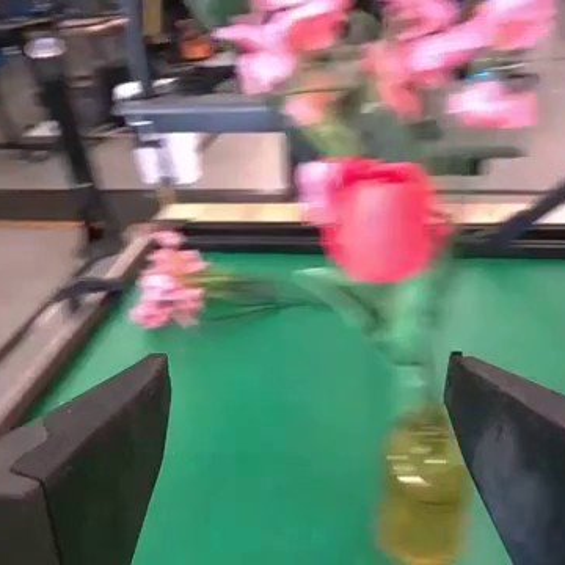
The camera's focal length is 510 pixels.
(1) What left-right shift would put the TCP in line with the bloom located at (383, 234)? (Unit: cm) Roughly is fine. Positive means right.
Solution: 3
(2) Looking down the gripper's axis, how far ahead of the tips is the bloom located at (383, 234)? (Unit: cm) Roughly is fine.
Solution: 7
